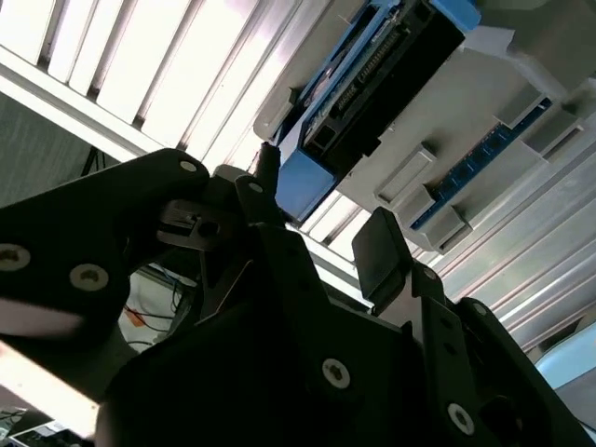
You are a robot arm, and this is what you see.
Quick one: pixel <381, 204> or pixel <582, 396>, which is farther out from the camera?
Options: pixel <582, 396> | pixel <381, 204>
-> pixel <582, 396>
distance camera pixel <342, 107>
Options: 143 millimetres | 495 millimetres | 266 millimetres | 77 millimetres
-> 143 millimetres
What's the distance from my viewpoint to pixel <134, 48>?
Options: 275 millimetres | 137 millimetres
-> 275 millimetres
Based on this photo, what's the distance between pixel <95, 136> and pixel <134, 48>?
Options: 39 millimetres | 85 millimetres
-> 85 millimetres
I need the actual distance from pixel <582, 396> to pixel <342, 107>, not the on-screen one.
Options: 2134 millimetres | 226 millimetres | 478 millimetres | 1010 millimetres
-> 478 millimetres
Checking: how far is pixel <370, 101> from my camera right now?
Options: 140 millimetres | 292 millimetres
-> 140 millimetres
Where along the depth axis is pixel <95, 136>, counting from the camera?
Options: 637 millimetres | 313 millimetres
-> 313 millimetres
